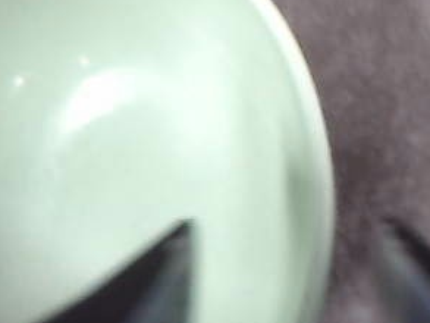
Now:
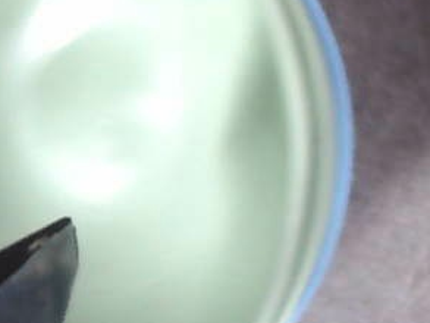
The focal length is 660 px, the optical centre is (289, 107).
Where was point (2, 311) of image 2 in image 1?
on the gripper
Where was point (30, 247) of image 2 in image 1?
on the gripper
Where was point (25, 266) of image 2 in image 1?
on the gripper
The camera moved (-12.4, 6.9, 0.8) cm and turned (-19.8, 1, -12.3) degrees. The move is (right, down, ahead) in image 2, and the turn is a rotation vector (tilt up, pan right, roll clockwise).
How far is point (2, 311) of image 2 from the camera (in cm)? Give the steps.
Match in image 1: it moves with the camera, so can't triangulate
Depth by eye ≈ 9.9 cm
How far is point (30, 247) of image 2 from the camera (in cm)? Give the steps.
Match in image 1: it moves with the camera, so can't triangulate
Depth by eye ≈ 11.3 cm
